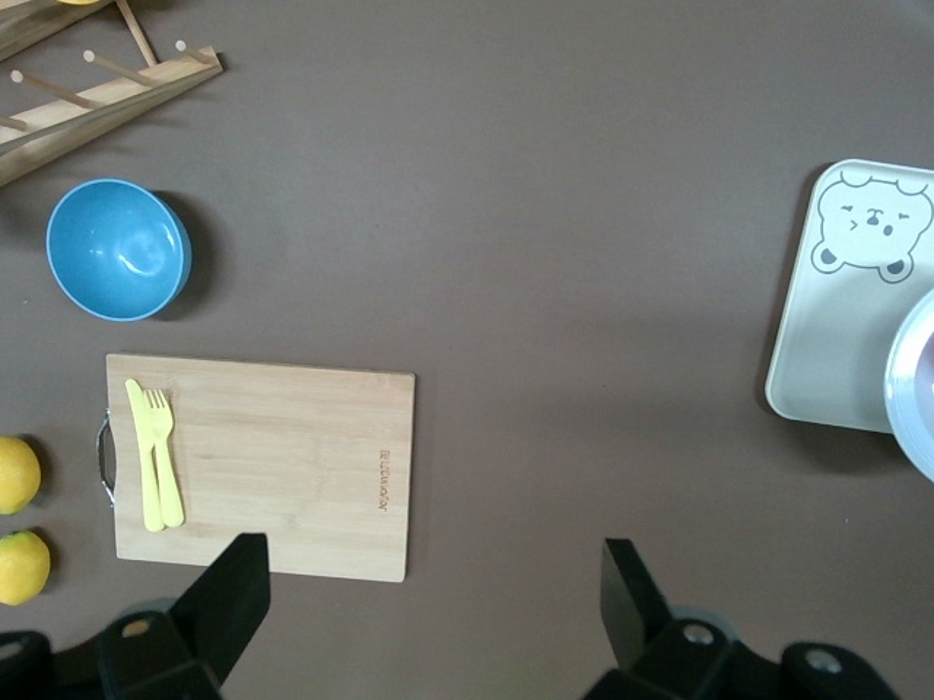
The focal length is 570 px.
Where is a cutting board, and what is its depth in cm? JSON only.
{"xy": [289, 452], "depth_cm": 61.4}
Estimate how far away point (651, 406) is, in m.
0.607
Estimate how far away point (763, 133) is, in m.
0.558
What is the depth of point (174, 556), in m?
0.641
